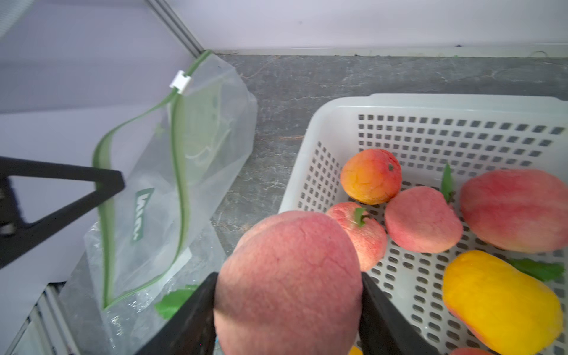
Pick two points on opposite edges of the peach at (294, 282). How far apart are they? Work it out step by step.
Actual size ~ 5.8 cm
Edge pixels: (217, 282), (361, 282)
Size in pixels = 361 - 217 = 144 px
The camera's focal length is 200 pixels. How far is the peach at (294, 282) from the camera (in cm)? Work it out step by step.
Distance from the camera = focal length * actual size / size in pixels = 200 * 5.8 / 144 = 8.1 cm
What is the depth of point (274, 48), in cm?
49.6
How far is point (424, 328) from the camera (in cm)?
21.3
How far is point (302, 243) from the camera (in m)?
0.076
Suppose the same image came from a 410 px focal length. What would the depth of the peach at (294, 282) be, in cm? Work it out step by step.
Distance from the camera = focal length * actual size / size in pixels = 410 * 5.8 / 144 = 16.5 cm
